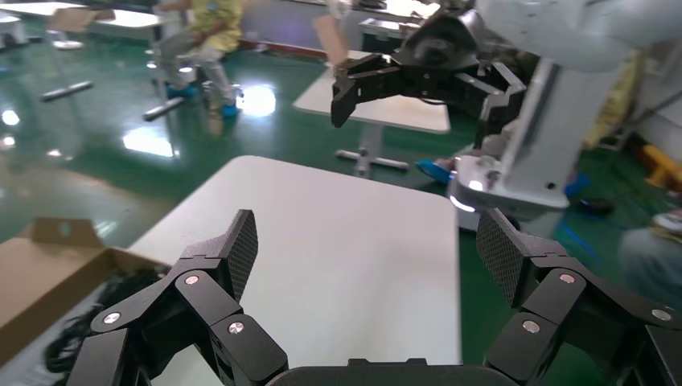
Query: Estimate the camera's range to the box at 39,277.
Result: It's roughly 49.3 cm from the lens.
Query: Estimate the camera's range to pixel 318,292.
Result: It's roughly 58.7 cm from the lens.
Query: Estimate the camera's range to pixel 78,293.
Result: It's roughly 51.7 cm from the lens.
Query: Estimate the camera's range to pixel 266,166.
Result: It's roughly 90.3 cm from the lens.
